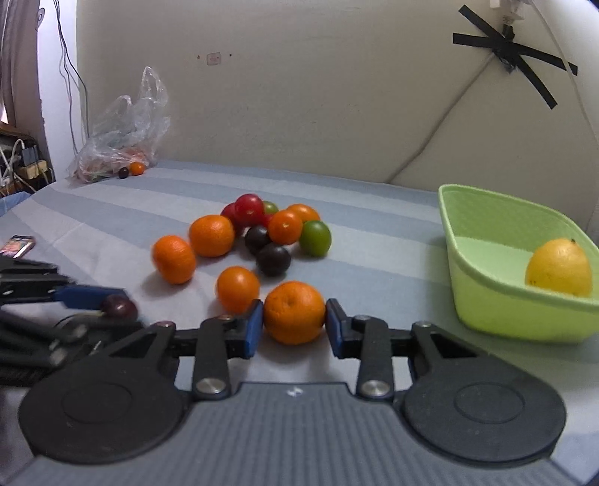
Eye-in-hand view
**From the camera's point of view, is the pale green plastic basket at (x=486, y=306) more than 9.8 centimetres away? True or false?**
true

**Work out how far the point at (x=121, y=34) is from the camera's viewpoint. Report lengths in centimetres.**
46 centimetres

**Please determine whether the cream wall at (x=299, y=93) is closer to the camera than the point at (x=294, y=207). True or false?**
false

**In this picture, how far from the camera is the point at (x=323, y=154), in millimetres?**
462 millimetres

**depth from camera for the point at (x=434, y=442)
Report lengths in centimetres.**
4 centimetres

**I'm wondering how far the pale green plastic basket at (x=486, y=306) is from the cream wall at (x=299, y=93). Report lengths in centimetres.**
42 centimetres

